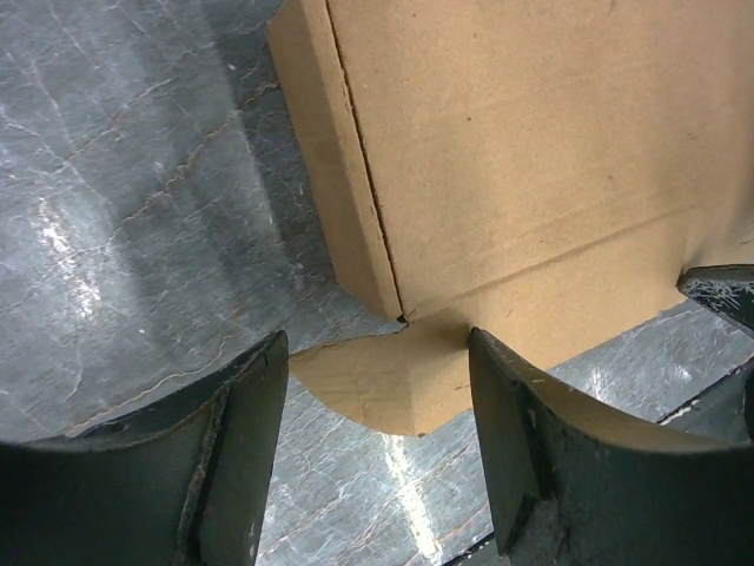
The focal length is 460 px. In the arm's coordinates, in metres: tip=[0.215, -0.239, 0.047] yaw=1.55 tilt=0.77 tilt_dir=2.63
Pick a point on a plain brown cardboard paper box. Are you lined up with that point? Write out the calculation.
Plain brown cardboard paper box: at (524, 164)
Spot straight below the gripper: (377, 344)
Error right in the image ≈ 0.042 m
Error up in the image ≈ 0.057 m
Image right, in the arm's axes = (cos(yaw), sin(yaw)) = (cos(1.55), sin(1.55)) = (0.021, 1.000)
Image up, in the arm's axes = (-sin(yaw), cos(yaw)) = (-1.000, 0.021)
Move = error right × image right + error up × image up = 0.042 × (0.021, 1.000) + 0.057 × (-1.000, 0.021) = (-0.056, 0.043) m
Goal = tip + move = (0.215, -0.239) + (-0.056, 0.043) = (0.159, -0.196) m
Length of the move = √((-0.056)² + 0.043²) = 0.071 m
Lined up (within 0.02 m)? 0.071 ≥ 0.02, so no
